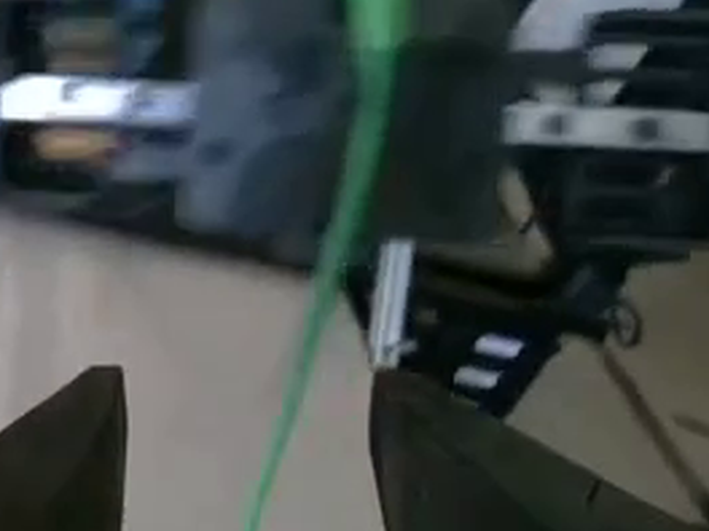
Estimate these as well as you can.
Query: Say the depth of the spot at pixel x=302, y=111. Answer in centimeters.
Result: approximately 18.0 cm
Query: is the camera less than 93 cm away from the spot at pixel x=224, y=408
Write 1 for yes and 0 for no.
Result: 1
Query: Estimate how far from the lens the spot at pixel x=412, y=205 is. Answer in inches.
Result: approximately 7.6 in
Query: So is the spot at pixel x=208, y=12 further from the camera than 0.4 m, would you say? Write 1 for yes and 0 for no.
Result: 0
